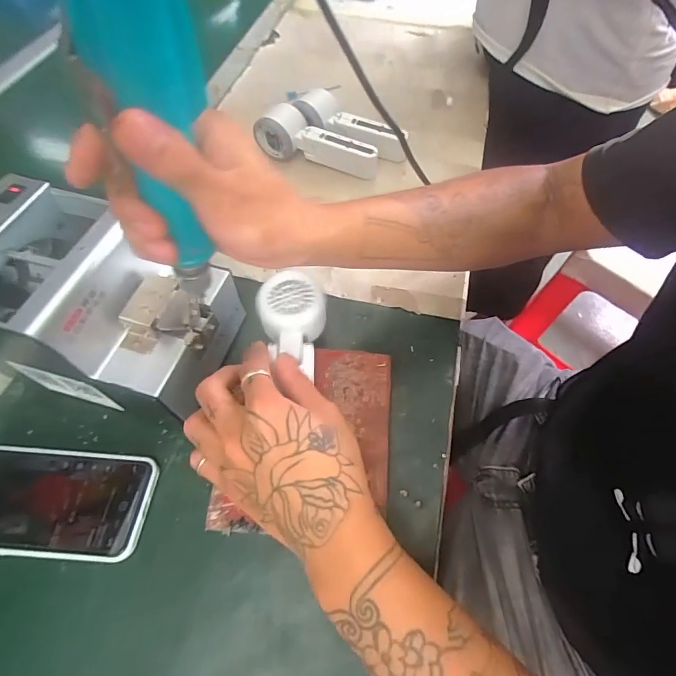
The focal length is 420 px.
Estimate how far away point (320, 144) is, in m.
0.53
